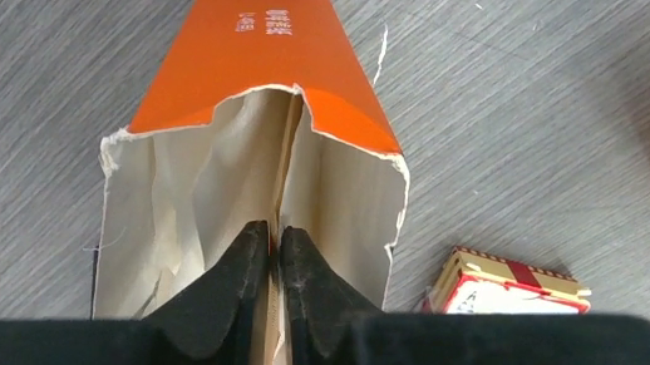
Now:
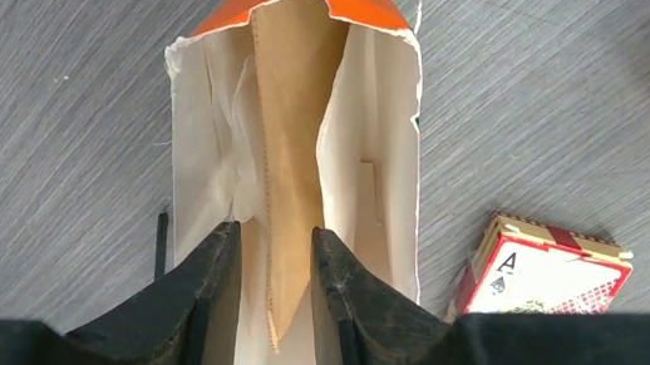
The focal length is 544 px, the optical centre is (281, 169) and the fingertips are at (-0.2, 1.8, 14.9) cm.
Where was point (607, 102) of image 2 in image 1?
[573, 139]
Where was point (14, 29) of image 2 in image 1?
out of view
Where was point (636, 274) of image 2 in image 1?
[591, 307]
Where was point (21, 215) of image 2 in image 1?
out of view
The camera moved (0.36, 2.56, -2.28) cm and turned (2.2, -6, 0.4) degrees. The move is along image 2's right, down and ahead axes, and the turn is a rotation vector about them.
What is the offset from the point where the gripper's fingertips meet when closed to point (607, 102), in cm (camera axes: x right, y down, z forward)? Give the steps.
Match in image 1: (573, 139)
Lens distortion: small
Without the rotation = (573, 139) rotated by (-2.2, 6, -0.4) degrees = (650, 156)
Disparity in y = 156 - 102 = 54 px
Pixels from centre = 156 - 169 = -13 px
Depth = (focal length * move down - pixels from centre * move ahead) / disparity = (544 * 2.56 - (-13) * (-2.28)) / 54 = (1392.64 - 29.64) / 54 = 1363 / 54 = 25.2 cm
Right of the camera ≈ 15.3 cm
Down from the camera ≈ -3.1 cm
From the fingertips = (right, down, depth) - fingertips = (15.3, -3.1, 25.2) - (-0.2, 1.8, 14.9) = (15.5, -4.9, 10.3) cm
Is that point where the fingertips would close? no
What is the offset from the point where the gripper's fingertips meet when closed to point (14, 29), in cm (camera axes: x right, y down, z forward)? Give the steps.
Match in image 1: out of view, so can't triangulate
Estimated depth ≈ 27.2 cm
Right of the camera ≈ -13.5 cm
Down from the camera ≈ -7.0 cm
From the fingertips = (right, down, depth) - fingertips = (-13.5, -7.0, 27.2) - (-0.2, 1.8, 14.9) = (-13.3, -8.8, 12.3) cm
Is that point where the fingertips would close? no
